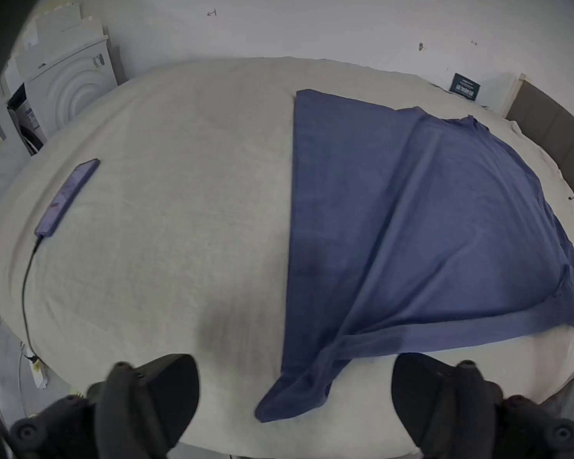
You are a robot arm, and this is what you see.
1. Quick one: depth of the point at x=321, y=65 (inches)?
Depth: 25.8 inches.
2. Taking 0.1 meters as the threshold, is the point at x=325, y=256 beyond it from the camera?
yes
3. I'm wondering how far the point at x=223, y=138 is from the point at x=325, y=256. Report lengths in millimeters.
230 millimeters
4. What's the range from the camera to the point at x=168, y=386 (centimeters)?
It's roughly 5.8 centimeters from the lens.
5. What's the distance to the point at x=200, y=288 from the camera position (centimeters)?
The depth is 16.7 centimeters.
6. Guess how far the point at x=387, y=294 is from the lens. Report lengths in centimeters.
It's roughly 17.0 centimeters from the lens.
